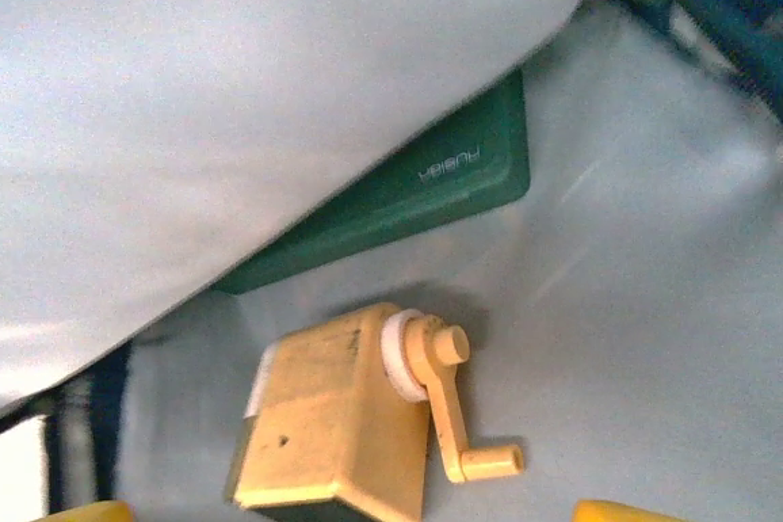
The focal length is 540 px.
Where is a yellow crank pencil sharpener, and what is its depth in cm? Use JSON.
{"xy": [343, 430], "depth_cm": 17.1}
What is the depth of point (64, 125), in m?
0.12
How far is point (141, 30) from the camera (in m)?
0.11
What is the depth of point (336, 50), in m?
0.13
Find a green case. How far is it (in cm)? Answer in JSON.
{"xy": [417, 199], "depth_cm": 21.5}
